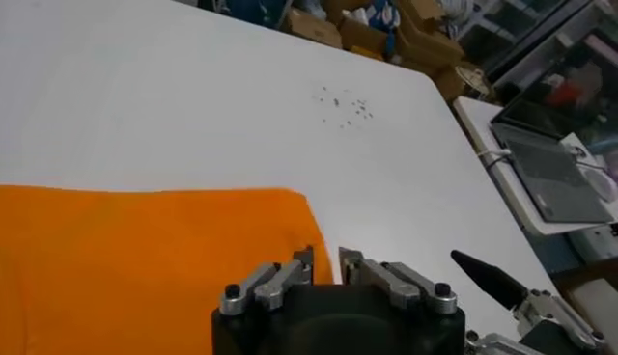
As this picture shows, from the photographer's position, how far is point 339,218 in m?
0.40

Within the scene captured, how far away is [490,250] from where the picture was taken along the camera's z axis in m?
0.51

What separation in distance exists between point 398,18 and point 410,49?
0.677 feet

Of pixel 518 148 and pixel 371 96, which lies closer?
pixel 371 96

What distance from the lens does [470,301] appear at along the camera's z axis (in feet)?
1.42

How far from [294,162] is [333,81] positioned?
215 millimetres

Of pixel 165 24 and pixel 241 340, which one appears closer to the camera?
pixel 241 340

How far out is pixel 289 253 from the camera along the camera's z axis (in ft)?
1.07

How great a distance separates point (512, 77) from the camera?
7.571ft

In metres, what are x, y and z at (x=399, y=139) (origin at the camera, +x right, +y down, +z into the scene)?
(0.153, -0.072, 0.555)

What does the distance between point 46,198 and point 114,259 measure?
0.07m

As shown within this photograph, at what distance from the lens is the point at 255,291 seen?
0.17 m

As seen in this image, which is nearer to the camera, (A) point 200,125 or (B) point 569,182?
(A) point 200,125

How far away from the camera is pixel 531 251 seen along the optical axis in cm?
57.4

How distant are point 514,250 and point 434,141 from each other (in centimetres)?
23.8

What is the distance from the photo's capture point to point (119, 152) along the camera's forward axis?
30.5cm

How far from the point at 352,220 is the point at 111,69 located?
1.082 feet

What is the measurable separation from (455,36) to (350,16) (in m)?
0.90

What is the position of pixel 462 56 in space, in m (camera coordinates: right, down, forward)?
(1.050, -0.867, 2.203)

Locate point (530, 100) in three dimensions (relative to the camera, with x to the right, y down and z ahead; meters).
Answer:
(0.495, -0.180, 0.711)

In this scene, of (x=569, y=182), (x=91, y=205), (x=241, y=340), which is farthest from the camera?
(x=569, y=182)

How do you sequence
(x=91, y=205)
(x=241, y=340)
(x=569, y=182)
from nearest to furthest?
1. (x=241, y=340)
2. (x=91, y=205)
3. (x=569, y=182)

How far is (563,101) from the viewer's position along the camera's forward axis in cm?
73.6
